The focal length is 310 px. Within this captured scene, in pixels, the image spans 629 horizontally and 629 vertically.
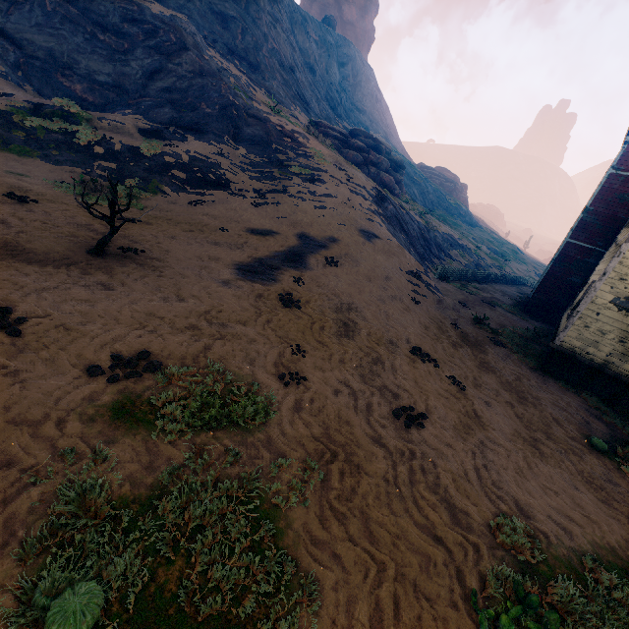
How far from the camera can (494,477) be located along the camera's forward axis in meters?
5.10

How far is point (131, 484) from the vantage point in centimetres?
319

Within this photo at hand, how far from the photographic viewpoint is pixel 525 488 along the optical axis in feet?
17.0

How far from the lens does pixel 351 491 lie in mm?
3943

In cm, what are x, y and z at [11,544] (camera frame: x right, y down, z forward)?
(-239, 181, 247)

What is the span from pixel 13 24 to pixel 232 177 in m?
15.7

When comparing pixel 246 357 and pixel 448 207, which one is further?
pixel 448 207

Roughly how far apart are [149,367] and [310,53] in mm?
59532

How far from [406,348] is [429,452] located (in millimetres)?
3793

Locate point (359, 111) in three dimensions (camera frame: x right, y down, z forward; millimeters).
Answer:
(8865, -40231, 62344)

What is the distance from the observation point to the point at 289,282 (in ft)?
32.7

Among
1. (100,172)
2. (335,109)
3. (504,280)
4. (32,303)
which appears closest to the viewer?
(32,303)

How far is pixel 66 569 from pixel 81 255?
7000 millimetres

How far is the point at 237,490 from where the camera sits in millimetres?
3469

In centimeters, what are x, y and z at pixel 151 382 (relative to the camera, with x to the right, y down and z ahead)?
(-233, 98, 450)

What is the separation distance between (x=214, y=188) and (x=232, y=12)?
2764 cm

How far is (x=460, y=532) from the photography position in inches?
155

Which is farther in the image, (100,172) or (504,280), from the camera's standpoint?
(504,280)

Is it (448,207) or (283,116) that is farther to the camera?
(448,207)

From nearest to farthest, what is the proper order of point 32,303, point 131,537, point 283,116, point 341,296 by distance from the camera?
point 131,537, point 32,303, point 341,296, point 283,116

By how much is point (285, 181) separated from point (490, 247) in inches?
1766

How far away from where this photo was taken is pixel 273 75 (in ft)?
104

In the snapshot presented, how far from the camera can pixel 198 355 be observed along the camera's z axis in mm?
5422
